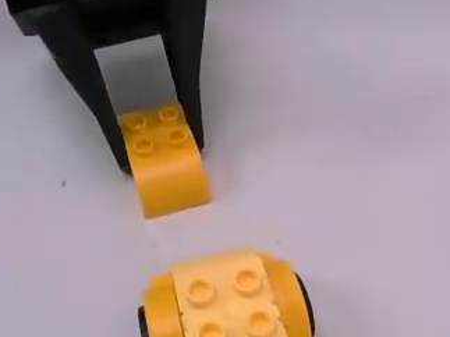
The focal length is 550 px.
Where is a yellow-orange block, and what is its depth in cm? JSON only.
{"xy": [162, 149], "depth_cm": 25.0}
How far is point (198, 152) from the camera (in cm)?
24.9
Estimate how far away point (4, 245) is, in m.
0.244
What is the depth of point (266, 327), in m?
0.170
